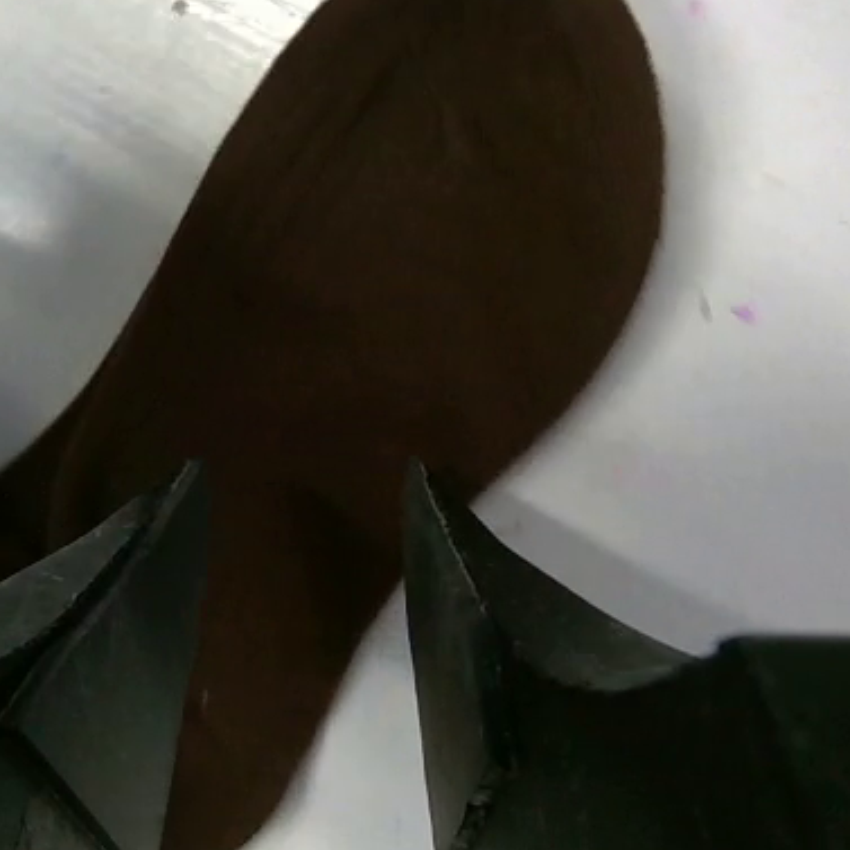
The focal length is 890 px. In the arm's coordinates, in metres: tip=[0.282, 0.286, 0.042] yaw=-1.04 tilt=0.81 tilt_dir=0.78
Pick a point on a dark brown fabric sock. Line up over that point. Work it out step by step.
Dark brown fabric sock: pixel (402, 269)
Where the gripper would land: (347, 457)
Offset right in the picture: about 0.011 m
Offset up in the picture: about 0.037 m
Picture right, in the arm's axes = (cos(yaw), sin(yaw)) = (cos(-1.04), sin(-1.04)) = (0.506, -0.862)
Picture up, in the arm's axes = (-sin(yaw), cos(yaw)) = (0.862, 0.506)
Move = offset right * picture right + offset up * picture up = 0.011 * (0.506, -0.862) + 0.037 * (0.862, 0.506) = (0.037, 0.009) m
New position = tip + move = (0.282, 0.286) + (0.037, 0.009) = (0.319, 0.295) m
Distance to move = sqrt(0.037^2 + 0.009^2) = 0.038 m
Lined up before moving (within 0.02 m)? 0.038 >= 0.02, so no
